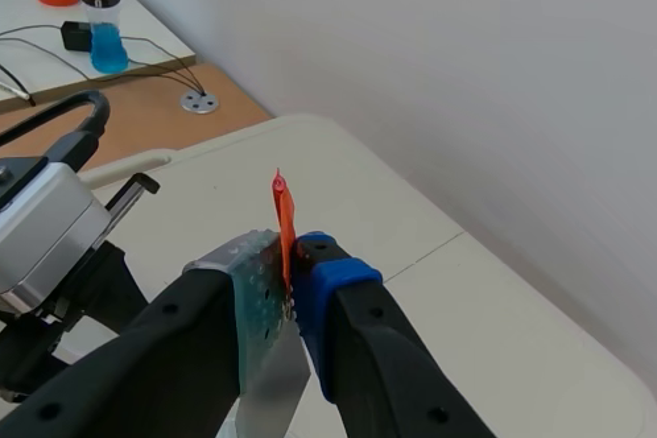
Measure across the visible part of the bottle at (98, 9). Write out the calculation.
Physical size ≈ 5.9 cm
Edges: (86, 11), (119, 6)
Size in the image = √((119 − 86)² + (11 − 6)²) = 33 px
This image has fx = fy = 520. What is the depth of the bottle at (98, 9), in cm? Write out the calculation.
Depth = focal length × physical size ÷ size in the image = 520 × 5.9 ÷ 33 = 93.0 cm
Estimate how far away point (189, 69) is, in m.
1.078
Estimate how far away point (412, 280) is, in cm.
52.9
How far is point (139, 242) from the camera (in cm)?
49.7
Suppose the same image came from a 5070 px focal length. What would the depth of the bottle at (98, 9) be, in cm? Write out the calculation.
Depth = focal length × physical size ÷ size in the image = 5070 × 5.9 ÷ 33 = 906.5 cm
